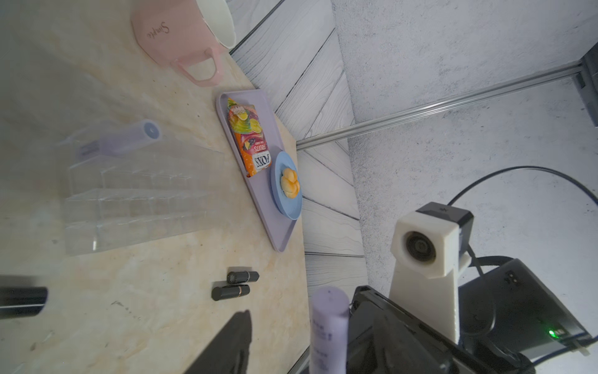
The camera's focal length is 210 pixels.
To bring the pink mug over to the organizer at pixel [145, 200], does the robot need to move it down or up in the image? Down
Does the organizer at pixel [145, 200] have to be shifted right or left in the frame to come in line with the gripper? Right
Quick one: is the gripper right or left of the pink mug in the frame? Right
